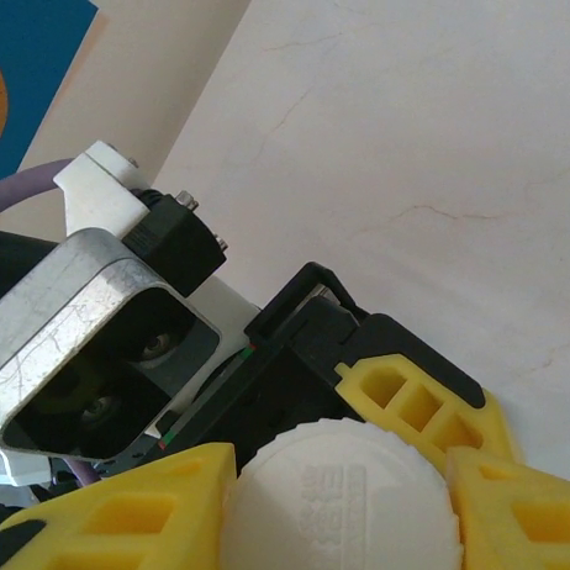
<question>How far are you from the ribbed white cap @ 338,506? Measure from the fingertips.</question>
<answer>That's about 0.013m.</answer>
